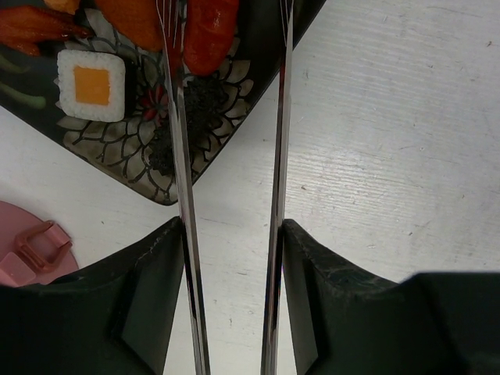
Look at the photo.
Q: The food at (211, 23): which way does the dark floral plate at (130, 150) have to move to get there, right or left?
A: right
Q: Is the sushi roll more than 9 cm in width? True or false?
A: false
Q: in the image, relative to the sushi roll, is the food left or right?
A: right
Q: Judging by the image, which way, down or up, should the dark floral plate at (130, 150) go to reach the sushi roll?
A: up
Q: To land on the dark floral plate at (130, 150), should the food move up or down on screen?
A: down
